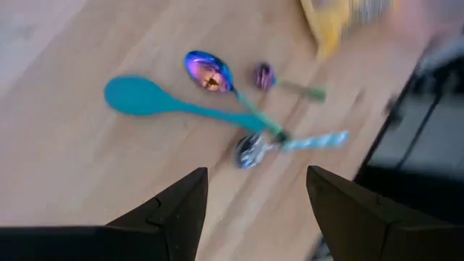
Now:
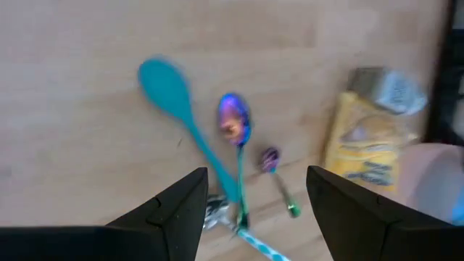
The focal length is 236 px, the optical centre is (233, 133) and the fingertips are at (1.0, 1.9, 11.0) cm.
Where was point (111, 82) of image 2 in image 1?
[98, 125]
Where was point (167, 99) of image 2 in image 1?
[146, 104]
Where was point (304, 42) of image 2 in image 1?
out of view
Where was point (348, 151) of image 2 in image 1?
[329, 11]
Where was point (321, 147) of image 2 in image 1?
[304, 25]
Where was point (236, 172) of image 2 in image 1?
[246, 108]
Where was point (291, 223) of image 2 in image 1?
[324, 108]
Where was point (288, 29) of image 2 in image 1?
out of view
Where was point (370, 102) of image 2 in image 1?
out of view
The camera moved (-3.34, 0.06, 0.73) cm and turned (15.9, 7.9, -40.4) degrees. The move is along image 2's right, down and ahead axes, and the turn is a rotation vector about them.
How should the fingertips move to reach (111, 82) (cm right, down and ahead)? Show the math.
Same point in image 1: (98, 125)
Lens distortion: small
With the camera's turn undone = (98, 125) rotated by (-15.9, -7.9, 40.4) degrees = (76, 84)
Disparity in x = 76 − 111 = -35 px
Pixels from centre = 76 − 233 = -157 px
Depth = (focal length × move right − pixels from centre × move ahead) / disparity = (236 × (-3.34) − (-157) × 0.73) / (-35) = (-788.24 − (-114.61)) / (-35) = -673.63 / (-35) = 19.2 cm
Right of the camera ≈ -10.1 cm
Down from the camera ≈ -4.2 cm
Offset = (right, down, depth) − fingertips = (-10.1, -4.2, 19.2) − (1.0, 1.9, 11.0) = (-11.1, -6.1, 8.2) cm
Between the fingers? no
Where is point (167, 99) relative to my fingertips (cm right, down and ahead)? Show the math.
Same point in image 1: (146, 104)
Lens distortion: small
With the camera's turn undone = (146, 104) rotated by (-15.9, -7.9, 40.4) degrees = (132, 103)
Disparity in x = 132 − 167 = -35 px
Pixels from centre = 132 − 233 = -101 px
Depth = (focal length × move right − pixels from centre × move ahead) / disparity = (236 × (-3.34) − (-101) × 0.73) / (-35) = (-788.24 − (-73.73)) / (-35) = -714.51 / (-35) = 20.4 cm
Right of the camera = (x − centre x) × depth / focal length = (167 − 233) × 20.4 / 236 = -5.7 cm
Down from the camera = (y − centre y) × depth / focal length = (99 − 133) × 20.4 / 236 = -2.9 cm
Offset = (right, down, depth) − fingertips = (-5.7, -2.9, 20.4) − (1.0, 1.9, 11.0) = (-6.7, -4.8, 9.4) cm
Between the fingers? no
